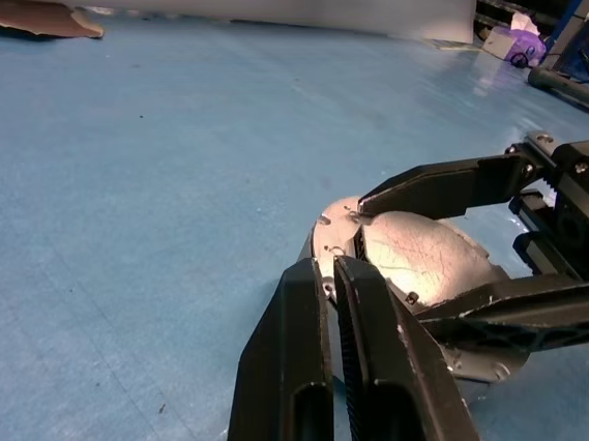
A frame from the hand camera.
1. Now find how far the spot at pixel (153, 371) is from the spot at pixel (569, 310). [metres]
Approximately 0.136 metres.
2. the spot at pixel (153, 371) vs the spot at pixel (569, 310), which is further away
The spot at pixel (153, 371).
3. Next: the spot at pixel (219, 424) or the spot at pixel (546, 38), which is closer to the camera?
The spot at pixel (219, 424).
4. Okay, the spot at pixel (160, 421) versus the spot at pixel (193, 238): which one's closer to the camera?
The spot at pixel (160, 421).
5. distance from camera to the spot at pixel (395, 386)? [metres]
Approximately 0.061 metres.
